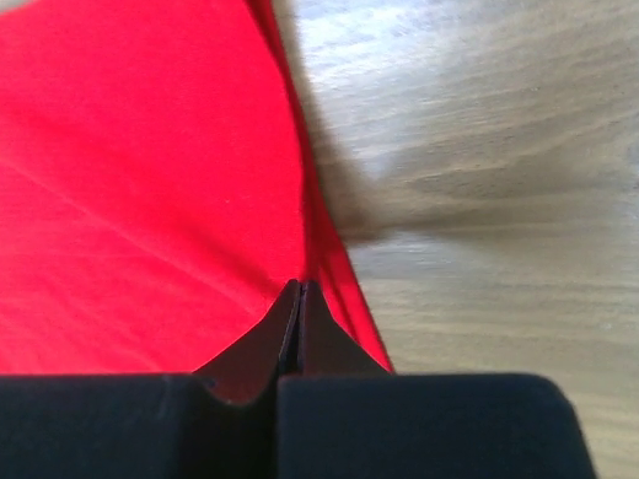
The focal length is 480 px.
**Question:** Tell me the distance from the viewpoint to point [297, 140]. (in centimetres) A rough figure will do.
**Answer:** That's 16 centimetres.

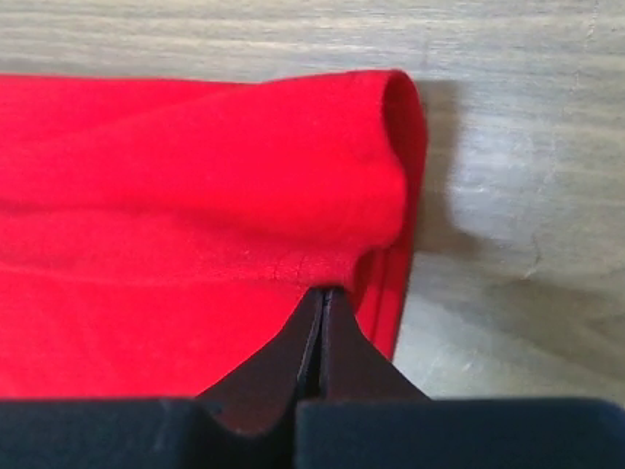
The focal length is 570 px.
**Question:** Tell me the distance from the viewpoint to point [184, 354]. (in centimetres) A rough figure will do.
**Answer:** That's 25 centimetres.

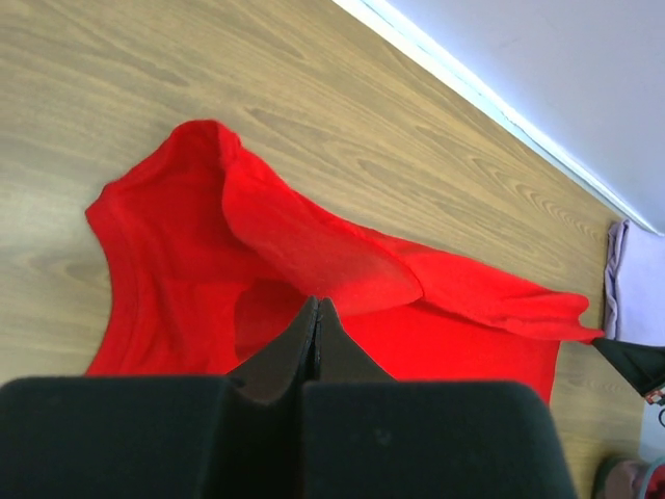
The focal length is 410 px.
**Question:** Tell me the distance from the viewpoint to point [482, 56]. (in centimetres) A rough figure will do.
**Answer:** That's 47 centimetres.

